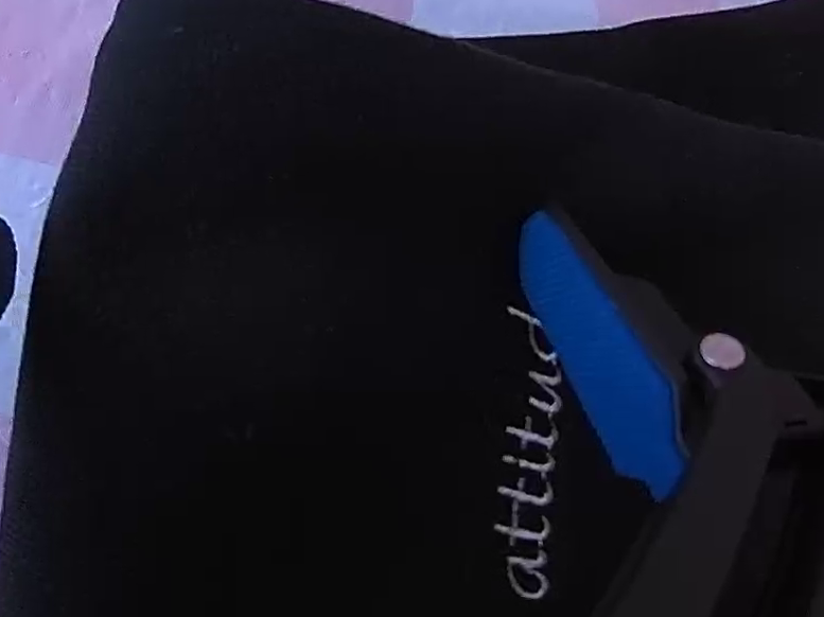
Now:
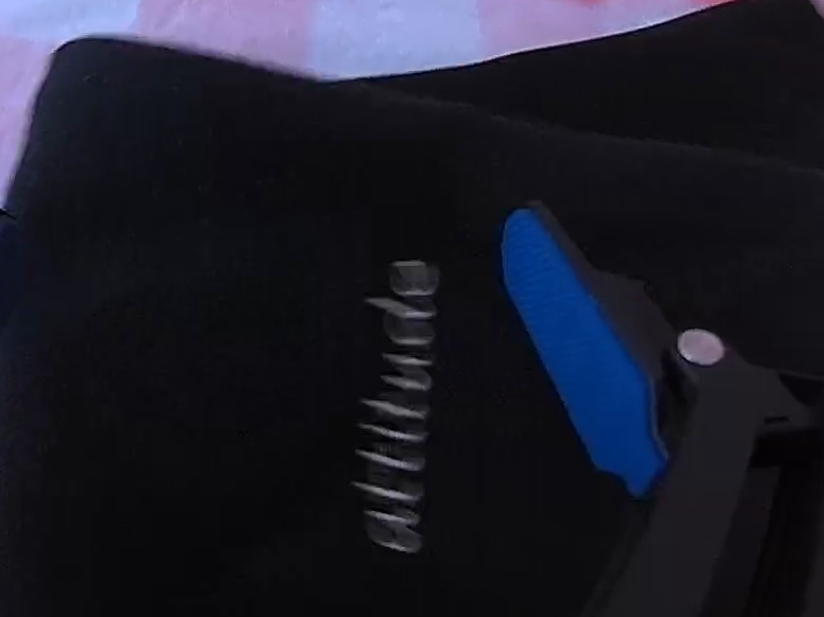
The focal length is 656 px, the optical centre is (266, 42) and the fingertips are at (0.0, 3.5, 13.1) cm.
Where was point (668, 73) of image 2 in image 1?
[778, 57]
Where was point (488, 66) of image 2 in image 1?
[603, 35]
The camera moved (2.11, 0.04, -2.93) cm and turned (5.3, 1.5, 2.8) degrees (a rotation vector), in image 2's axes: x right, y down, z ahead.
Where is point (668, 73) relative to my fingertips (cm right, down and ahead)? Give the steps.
Match in image 1: (778, 57)
Lens distortion: too large to triangulate
Depth by eye ≈ 18.3 cm
Right of the camera ≈ 13.0 cm
Down from the camera ≈ 1.0 cm
Offset = (right, down, depth) - fingertips = (13.0, 1.0, 18.3) - (0.0, 3.5, 13.1) = (13.0, -2.5, 5.2) cm
Between the fingers? no
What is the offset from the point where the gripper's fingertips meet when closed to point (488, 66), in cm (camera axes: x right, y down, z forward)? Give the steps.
Match in image 1: (603, 35)
Lens distortion: too large to triangulate
Depth by eye ≈ 18.8 cm
Right of the camera ≈ 6.6 cm
Down from the camera ≈ 0.7 cm
Offset = (right, down, depth) - fingertips = (6.6, 0.7, 18.8) - (0.0, 3.5, 13.1) = (6.6, -2.8, 5.7) cm
Between the fingers? no
